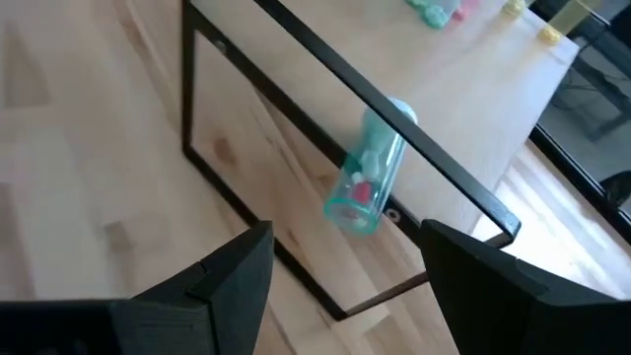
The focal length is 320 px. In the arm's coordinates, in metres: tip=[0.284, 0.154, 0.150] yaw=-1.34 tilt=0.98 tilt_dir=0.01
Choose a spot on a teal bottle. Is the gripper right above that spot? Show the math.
Teal bottle: pixel (370, 177)
Going straight down, the gripper lands at: (268, 316)
Gap right in the picture ≈ 0.013 m
Gap up in the picture ≈ 0.031 m
Picture right, in the arm's axes = (cos(yaw), sin(yaw)) = (cos(-1.34), sin(-1.34)) = (0.229, -0.973)
Picture up, in the arm's axes = (-sin(yaw), cos(yaw)) = (0.973, 0.229)
Move = gap right × picture right + gap up × picture up = 0.013 × (0.229, -0.973) + 0.031 × (0.973, 0.229) = (0.033, -0.006) m
Target = tip + move = (0.284, 0.154) + (0.033, -0.006) = (0.317, 0.148) m
Distance to move = √(0.033² + (-0.006)²) = 0.034 m
Lined up (within 0.02 m)? 0.034 ≥ 0.02, so no
